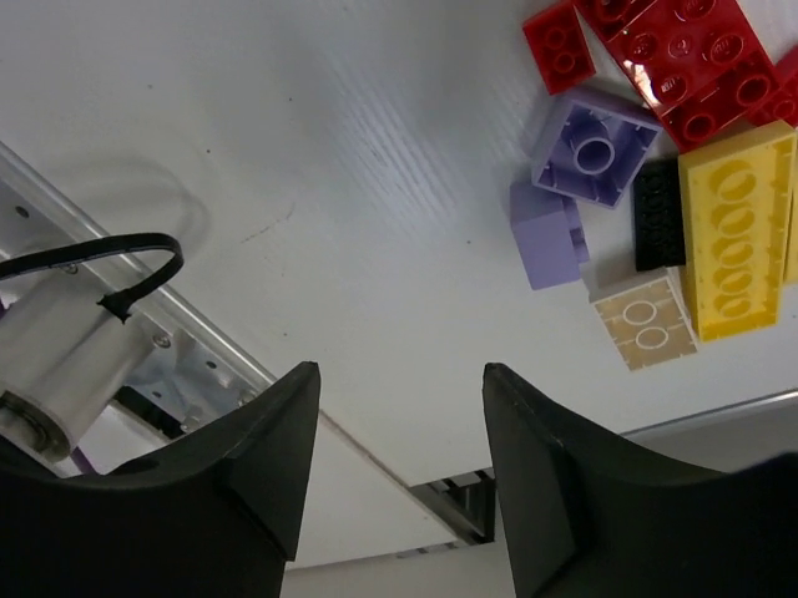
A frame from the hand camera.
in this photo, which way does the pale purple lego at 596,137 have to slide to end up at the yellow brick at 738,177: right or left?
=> right
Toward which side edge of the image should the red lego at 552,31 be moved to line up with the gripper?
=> left
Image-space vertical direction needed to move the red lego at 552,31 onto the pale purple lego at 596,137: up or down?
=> down
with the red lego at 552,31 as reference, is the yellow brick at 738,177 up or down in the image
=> down
